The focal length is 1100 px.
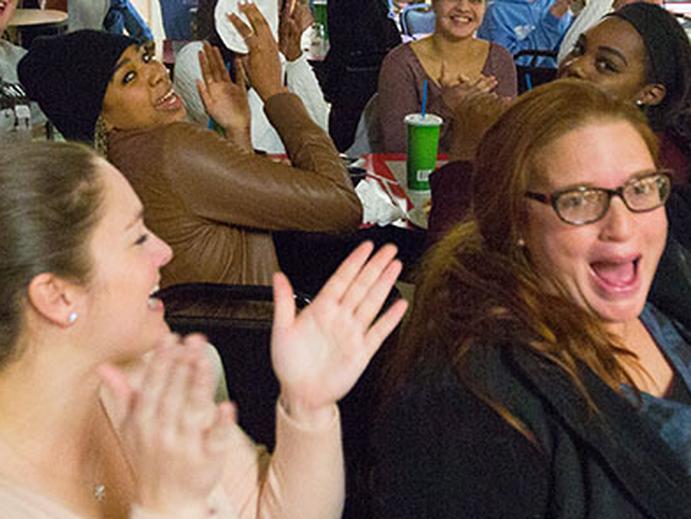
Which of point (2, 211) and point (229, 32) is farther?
point (229, 32)

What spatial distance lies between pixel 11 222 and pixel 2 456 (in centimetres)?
24

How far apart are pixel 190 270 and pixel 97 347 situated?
3.60 feet

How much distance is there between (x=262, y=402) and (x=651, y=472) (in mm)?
973

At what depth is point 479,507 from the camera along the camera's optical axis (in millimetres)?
1225

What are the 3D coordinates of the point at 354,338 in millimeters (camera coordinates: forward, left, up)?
(1297, -12, -92)

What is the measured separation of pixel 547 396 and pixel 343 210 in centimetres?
120

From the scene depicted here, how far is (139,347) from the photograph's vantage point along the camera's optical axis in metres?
1.28

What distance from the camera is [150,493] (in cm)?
101

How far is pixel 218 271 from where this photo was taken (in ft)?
7.80

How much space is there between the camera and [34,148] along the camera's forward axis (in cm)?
125

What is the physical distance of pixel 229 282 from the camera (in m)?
2.41

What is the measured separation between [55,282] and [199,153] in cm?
110

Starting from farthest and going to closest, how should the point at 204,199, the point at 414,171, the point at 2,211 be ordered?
the point at 414,171 > the point at 204,199 > the point at 2,211

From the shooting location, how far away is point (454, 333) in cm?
134

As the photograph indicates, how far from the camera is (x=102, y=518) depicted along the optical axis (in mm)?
1236

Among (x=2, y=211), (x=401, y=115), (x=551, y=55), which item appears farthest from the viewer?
(x=551, y=55)

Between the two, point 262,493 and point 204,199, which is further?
point 204,199

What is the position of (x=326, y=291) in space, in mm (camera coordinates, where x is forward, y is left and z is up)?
(1299, 21, -37)

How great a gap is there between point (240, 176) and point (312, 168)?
0.29 metres

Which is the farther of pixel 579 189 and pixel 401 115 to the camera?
pixel 401 115

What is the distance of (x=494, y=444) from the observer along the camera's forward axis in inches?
48.7

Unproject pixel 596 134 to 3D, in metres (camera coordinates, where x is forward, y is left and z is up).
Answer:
(1.45, -0.34, 0.17)
